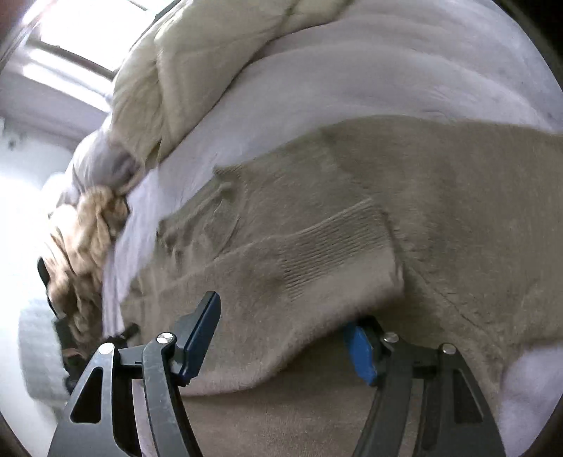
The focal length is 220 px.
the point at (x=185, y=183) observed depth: 25cm.
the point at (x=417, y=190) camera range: 11cm.
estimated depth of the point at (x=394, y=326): 10cm.
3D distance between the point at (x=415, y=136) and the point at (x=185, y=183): 25cm.
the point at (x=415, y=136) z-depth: 11cm.
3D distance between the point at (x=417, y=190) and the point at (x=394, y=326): 8cm.
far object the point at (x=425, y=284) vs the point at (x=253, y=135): The point at (x=253, y=135).
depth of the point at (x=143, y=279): 28cm.
